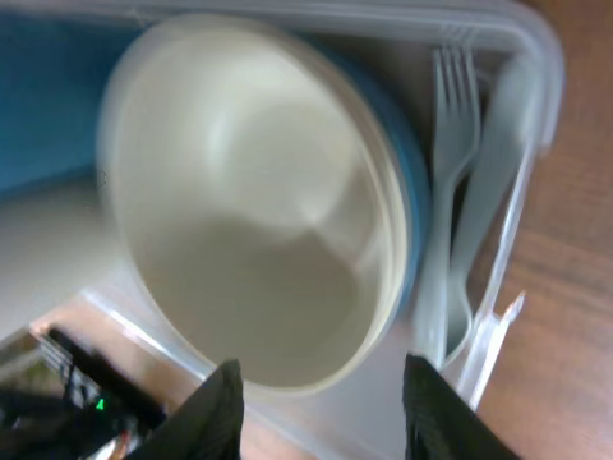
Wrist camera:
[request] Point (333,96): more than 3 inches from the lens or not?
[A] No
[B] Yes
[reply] B
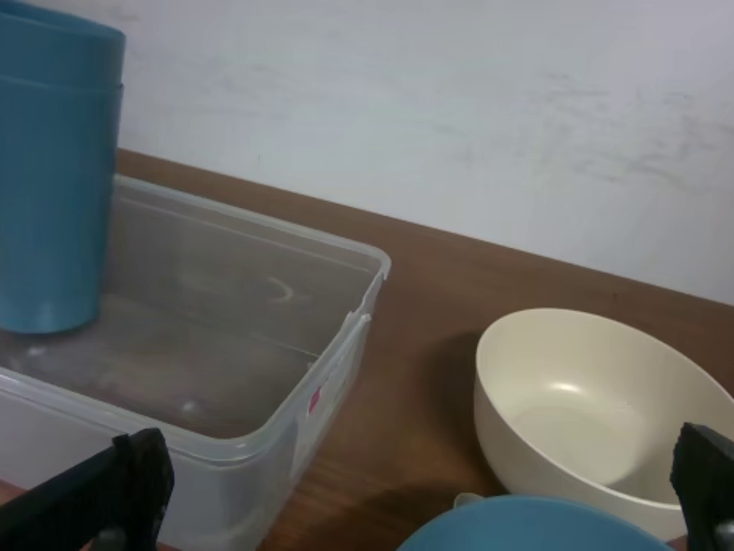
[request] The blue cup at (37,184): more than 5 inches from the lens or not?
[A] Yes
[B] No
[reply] A
